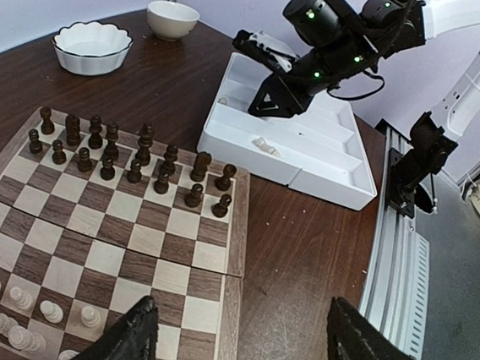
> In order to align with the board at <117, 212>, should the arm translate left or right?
left
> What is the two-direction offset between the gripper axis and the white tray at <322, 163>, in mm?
right by 129; down by 98
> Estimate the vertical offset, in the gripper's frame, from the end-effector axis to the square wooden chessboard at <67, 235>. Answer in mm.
down by 59
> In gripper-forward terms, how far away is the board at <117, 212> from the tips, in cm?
14.8
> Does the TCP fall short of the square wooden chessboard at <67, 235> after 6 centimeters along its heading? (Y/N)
Y
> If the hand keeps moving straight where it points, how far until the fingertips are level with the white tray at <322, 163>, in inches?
14.1
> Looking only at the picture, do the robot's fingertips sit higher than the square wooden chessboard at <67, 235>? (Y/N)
N
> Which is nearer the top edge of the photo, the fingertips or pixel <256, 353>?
the fingertips
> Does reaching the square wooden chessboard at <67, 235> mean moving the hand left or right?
left
